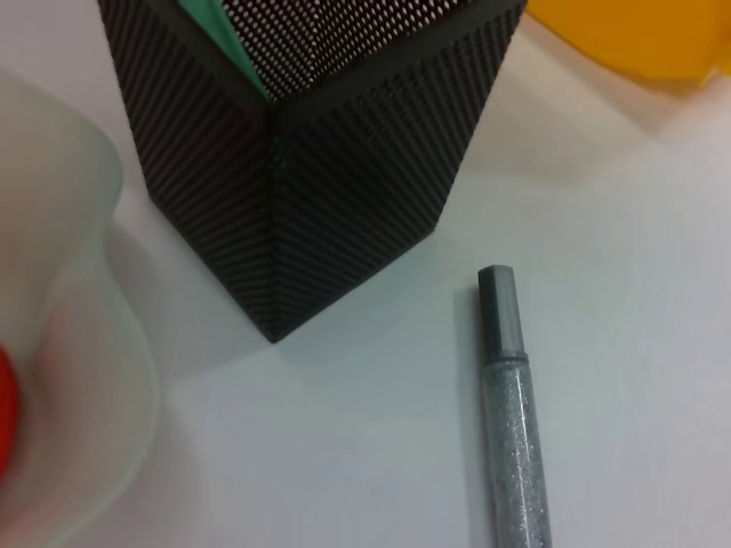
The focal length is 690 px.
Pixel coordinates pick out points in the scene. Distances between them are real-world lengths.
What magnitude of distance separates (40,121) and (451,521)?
0.498 ft

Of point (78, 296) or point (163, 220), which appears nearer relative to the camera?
point (78, 296)

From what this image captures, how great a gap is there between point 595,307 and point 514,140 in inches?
2.78

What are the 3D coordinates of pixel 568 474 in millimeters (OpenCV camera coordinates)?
(60, 57, 201)

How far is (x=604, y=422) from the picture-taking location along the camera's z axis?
209 millimetres

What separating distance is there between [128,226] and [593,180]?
0.532 ft

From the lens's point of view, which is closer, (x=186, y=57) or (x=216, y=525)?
(x=186, y=57)

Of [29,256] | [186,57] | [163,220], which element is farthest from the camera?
[163,220]

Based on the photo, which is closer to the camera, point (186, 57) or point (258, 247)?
point (186, 57)

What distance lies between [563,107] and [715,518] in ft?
0.508

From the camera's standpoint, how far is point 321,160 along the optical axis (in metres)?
0.142

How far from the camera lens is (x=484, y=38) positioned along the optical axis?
0.150m

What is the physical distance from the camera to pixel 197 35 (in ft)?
0.420

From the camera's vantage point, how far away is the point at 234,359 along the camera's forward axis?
0.206 meters

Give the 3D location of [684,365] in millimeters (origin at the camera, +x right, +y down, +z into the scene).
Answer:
(103, 28, 221)

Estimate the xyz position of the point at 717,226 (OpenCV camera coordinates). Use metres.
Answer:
(0.129, -0.018, 0.252)

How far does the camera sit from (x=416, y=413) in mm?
204

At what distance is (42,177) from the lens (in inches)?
7.28

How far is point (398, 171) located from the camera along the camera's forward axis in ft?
0.566

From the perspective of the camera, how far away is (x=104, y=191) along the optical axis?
17.5 centimetres

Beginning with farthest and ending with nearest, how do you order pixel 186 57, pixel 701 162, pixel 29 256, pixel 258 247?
1. pixel 701 162
2. pixel 29 256
3. pixel 258 247
4. pixel 186 57

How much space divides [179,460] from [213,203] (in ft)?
0.235

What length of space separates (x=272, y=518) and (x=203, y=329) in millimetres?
59
